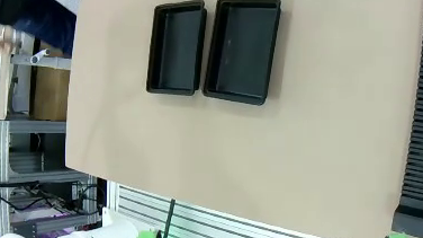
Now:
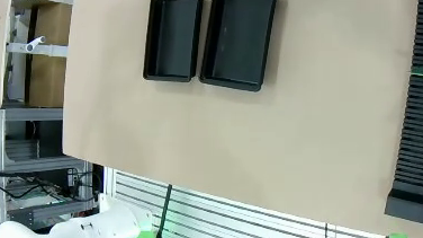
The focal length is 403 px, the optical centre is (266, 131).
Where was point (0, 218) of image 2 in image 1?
[3, 230]
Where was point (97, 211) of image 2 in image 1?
[100, 225]
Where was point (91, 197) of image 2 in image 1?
[95, 211]
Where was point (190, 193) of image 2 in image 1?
[194, 208]
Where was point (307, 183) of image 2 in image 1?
[312, 199]
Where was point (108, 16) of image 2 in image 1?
[112, 28]
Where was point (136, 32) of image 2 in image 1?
[139, 44]
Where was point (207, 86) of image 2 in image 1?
[211, 99]
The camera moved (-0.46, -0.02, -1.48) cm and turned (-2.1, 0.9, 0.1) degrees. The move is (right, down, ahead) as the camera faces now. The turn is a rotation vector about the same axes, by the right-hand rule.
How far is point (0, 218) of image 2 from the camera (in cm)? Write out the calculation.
Same point in image 1: (3, 230)
Lens distortion: too large to triangulate
Estimated depth ≈ 169.2 cm
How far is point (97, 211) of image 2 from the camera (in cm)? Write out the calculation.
Same point in image 1: (100, 225)
Lens distortion: too large to triangulate
Estimated depth ≈ 227.4 cm
